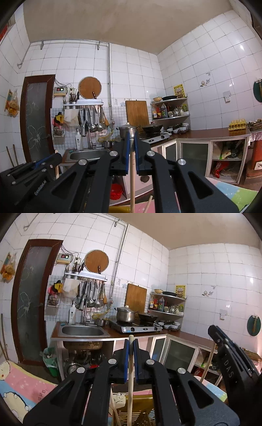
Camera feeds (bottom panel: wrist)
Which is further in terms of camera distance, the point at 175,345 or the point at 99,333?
the point at 175,345

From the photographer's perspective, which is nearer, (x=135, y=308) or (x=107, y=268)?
(x=107, y=268)

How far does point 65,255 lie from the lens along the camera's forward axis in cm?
94.5

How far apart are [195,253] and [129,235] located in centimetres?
147.7

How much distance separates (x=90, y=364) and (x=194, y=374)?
61.34 inches

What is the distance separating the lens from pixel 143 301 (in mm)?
1862

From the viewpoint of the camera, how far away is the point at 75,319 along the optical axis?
1.225 m

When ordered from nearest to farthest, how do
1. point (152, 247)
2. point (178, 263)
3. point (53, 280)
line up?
point (53, 280)
point (152, 247)
point (178, 263)

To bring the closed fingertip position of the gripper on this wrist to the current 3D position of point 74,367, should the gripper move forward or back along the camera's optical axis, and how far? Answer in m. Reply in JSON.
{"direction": "forward", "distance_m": 0.793}

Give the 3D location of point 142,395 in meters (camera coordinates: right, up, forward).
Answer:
(0.023, -0.159, 0.160)

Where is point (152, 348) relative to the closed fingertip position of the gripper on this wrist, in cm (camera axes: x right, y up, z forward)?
(30.5, -40.1, 124.2)

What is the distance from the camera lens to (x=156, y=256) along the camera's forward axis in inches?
75.68

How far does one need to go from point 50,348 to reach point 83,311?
28.04 inches

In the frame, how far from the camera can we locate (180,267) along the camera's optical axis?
1.934 metres

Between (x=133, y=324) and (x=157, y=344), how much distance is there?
493 millimetres

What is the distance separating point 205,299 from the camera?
149.4 cm

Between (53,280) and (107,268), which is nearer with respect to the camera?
(53,280)

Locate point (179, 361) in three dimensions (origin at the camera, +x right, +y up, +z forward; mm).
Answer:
(738, -676, 1321)

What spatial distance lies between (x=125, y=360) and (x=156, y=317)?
1.460 meters

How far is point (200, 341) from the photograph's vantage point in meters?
1.256

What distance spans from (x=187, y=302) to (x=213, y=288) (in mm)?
640

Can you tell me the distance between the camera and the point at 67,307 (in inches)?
45.65

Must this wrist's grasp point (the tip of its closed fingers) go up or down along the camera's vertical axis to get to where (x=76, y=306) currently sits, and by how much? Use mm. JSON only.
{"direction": "up", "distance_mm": 175}

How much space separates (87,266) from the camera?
3.872 feet

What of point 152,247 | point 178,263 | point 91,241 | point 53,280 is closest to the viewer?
point 53,280

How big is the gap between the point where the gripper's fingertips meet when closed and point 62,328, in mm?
1057

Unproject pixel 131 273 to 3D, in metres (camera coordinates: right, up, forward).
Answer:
(0.009, 0.767, 1.639)
